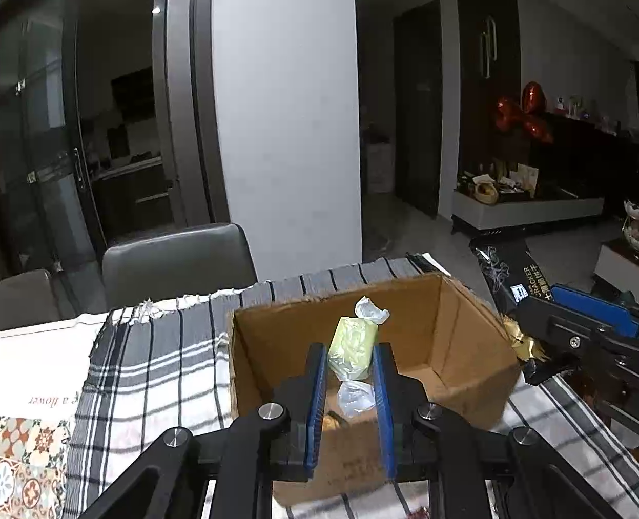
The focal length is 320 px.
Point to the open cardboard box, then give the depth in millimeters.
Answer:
(460, 333), 311 millimeters

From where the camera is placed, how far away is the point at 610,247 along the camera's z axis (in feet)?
4.23

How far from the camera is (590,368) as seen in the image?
79 mm

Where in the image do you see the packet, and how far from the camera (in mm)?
(511, 272), 147 mm

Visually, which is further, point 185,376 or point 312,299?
point 185,376

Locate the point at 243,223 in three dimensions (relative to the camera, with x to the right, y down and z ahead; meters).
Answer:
(-0.337, -0.162, 1.366)

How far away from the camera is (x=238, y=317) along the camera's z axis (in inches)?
11.60

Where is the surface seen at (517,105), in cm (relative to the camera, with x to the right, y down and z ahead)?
(160.1, -131.6, 201.0)

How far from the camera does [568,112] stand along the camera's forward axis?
2104mm

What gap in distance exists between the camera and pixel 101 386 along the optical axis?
0.39 meters

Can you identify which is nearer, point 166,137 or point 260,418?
point 260,418

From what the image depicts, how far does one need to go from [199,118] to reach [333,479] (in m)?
1.28

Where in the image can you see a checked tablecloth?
(159, 375)

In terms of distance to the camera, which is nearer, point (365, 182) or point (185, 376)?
point (185, 376)

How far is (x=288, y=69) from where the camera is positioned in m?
1.11

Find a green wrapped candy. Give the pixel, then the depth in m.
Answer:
[353,348], 0.121 m

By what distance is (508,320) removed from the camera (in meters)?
0.14

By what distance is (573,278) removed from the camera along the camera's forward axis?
171.6cm

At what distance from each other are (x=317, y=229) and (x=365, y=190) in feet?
7.16

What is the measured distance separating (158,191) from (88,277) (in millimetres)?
1825

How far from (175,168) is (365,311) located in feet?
5.05
